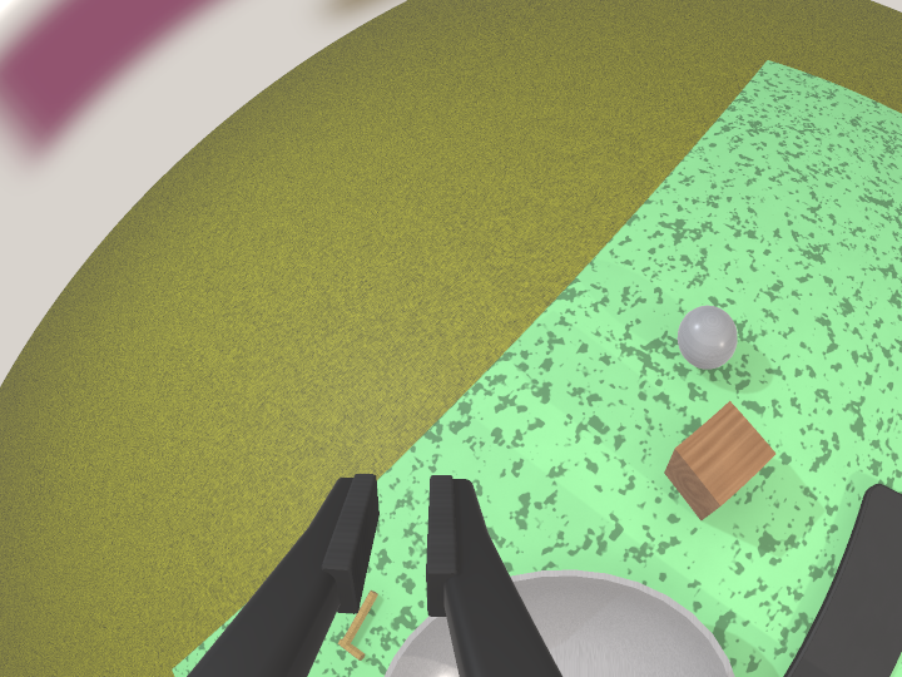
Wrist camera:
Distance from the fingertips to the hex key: 7.7 inches.
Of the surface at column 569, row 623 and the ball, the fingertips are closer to the surface at column 569, row 623.
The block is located 6.2 inches from the end effector's fingertips.
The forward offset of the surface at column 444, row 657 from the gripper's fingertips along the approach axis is 2.2 inches.
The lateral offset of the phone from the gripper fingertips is 9.2 inches to the right.
